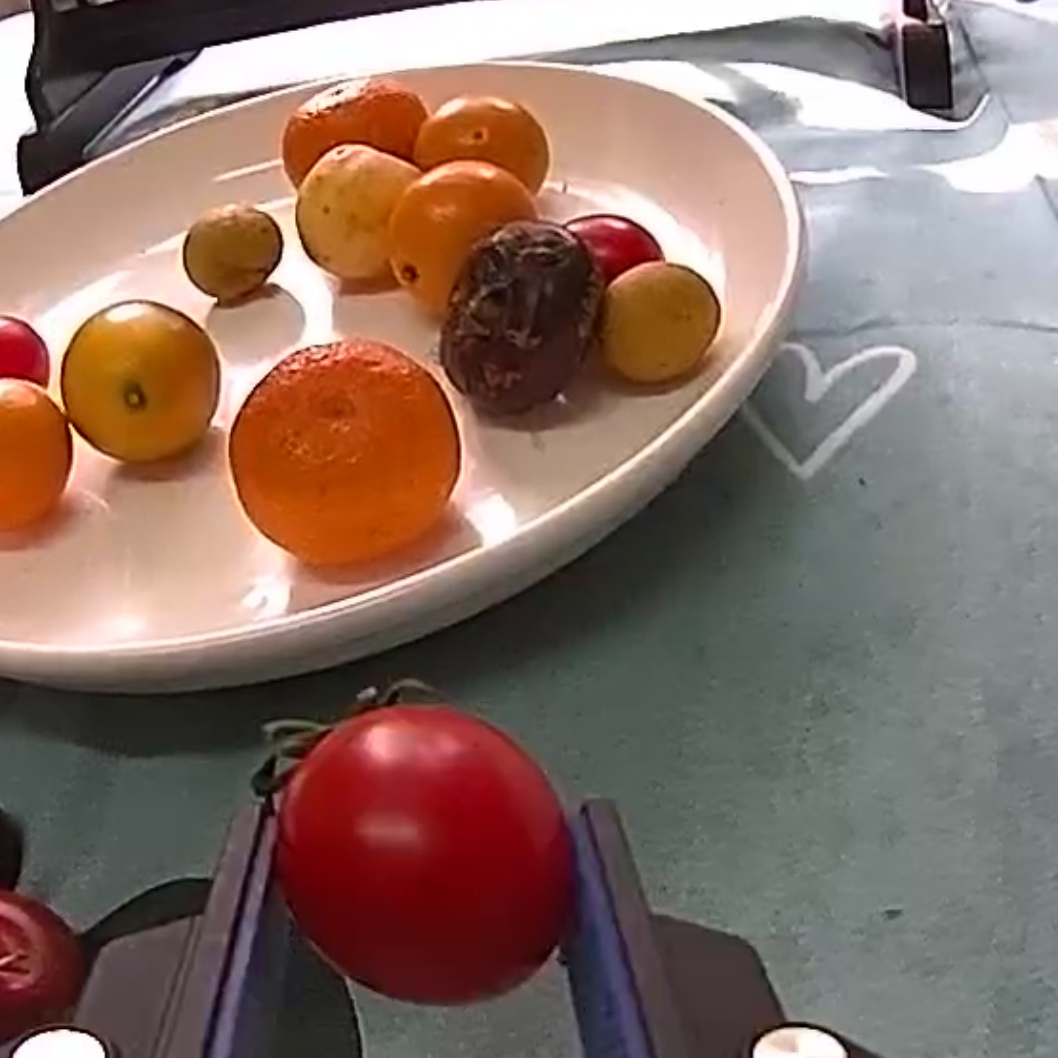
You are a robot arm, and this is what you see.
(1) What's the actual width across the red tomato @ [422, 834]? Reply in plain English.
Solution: Looks like 1.1 inches.
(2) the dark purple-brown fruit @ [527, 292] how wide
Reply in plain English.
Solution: Roughly 1.2 inches.
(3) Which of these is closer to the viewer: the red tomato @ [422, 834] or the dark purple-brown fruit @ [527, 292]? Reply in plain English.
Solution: The red tomato sits closer.
